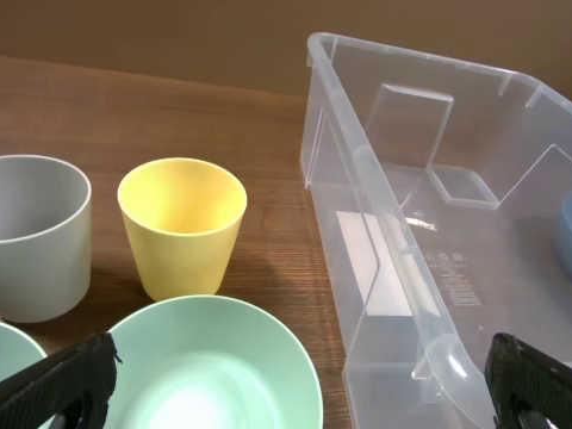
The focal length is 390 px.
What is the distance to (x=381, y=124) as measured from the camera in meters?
0.450

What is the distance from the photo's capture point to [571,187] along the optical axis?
371 millimetres

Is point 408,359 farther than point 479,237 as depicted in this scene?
No

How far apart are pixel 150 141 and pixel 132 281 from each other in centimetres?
20.0

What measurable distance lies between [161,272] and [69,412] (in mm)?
162

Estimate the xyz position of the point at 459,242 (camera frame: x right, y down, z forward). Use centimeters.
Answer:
(17.9, 2.9, 38.9)

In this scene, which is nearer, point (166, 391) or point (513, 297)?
point (166, 391)

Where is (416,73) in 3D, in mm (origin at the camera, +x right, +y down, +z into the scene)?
(144, -155, 418)

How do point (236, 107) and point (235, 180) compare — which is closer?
point (235, 180)

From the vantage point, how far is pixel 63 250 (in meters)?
0.213

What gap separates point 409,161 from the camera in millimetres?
483

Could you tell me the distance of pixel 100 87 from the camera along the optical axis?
1.665ft

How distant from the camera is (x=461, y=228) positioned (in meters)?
0.409

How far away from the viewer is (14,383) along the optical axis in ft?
0.227

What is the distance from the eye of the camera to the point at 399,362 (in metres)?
0.181

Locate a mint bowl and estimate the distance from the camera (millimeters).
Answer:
[213, 370], 244 millimeters

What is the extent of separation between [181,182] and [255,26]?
35.2cm

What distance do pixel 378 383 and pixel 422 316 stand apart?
0.084 metres
